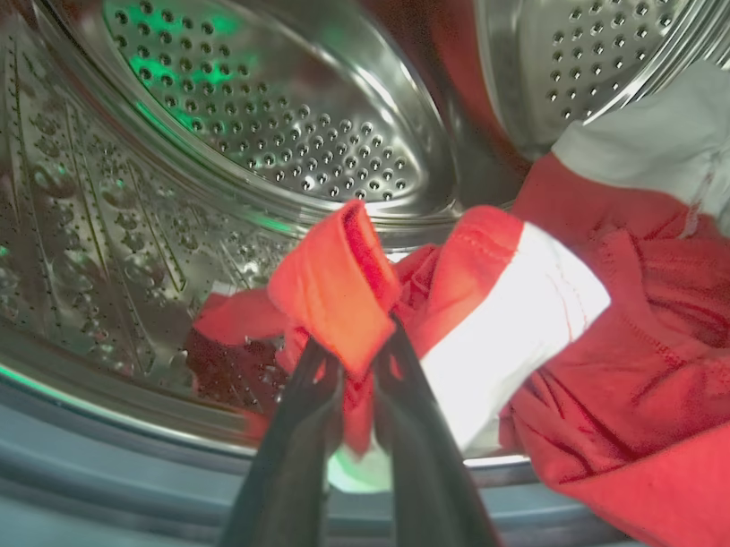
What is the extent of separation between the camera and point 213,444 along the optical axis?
0.593 feet

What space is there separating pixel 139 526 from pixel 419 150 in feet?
1.137

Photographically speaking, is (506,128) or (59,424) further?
(506,128)

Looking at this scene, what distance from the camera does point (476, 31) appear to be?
0.336m

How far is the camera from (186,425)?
18.4cm

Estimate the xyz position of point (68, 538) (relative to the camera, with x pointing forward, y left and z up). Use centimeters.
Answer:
(13.8, 9.9, -8.9)

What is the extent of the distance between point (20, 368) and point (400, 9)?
333 millimetres

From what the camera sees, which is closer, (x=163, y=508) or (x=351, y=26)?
(x=163, y=508)

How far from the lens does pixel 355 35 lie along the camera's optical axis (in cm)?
34.8

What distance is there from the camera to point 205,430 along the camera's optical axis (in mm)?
183

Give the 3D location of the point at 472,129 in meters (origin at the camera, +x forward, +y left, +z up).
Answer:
(0.384, -0.093, 0.125)

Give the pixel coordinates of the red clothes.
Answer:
(334, 290)

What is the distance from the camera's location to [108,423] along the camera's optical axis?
174mm

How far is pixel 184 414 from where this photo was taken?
185 mm

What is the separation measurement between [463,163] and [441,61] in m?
0.089

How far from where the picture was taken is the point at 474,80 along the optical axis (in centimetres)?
36.0
